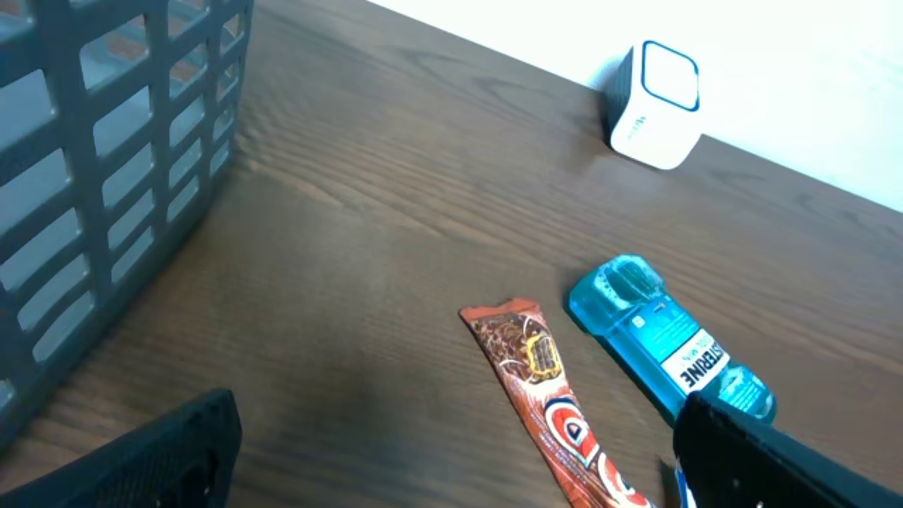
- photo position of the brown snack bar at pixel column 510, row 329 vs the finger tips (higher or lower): higher
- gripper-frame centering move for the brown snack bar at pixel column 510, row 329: 0.033 metres to the right, then 0.084 metres down
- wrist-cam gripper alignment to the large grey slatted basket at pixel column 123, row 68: 0.093 metres to the left, then 0.063 metres up
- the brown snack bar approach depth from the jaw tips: 0.150 metres
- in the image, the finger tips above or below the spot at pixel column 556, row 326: below
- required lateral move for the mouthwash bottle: right
